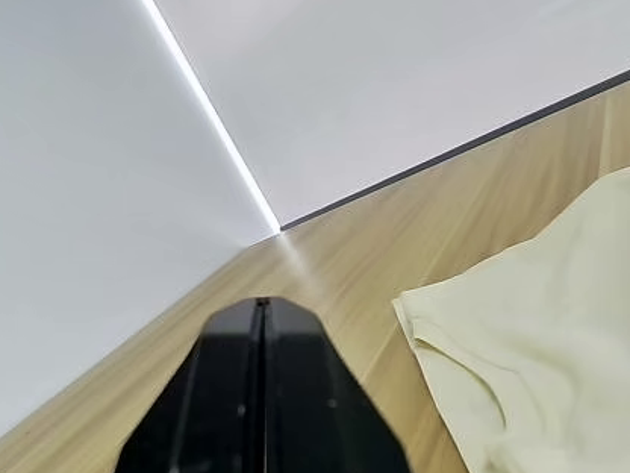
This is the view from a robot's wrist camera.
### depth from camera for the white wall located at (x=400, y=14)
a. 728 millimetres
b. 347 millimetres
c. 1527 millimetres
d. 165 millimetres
a

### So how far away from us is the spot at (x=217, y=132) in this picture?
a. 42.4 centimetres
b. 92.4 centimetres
b

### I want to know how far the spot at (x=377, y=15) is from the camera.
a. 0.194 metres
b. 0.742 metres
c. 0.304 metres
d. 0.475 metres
b

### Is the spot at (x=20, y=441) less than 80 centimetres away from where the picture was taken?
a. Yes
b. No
a

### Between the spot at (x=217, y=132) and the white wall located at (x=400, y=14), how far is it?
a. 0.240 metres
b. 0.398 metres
b

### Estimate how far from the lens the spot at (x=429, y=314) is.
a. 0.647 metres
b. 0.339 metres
b

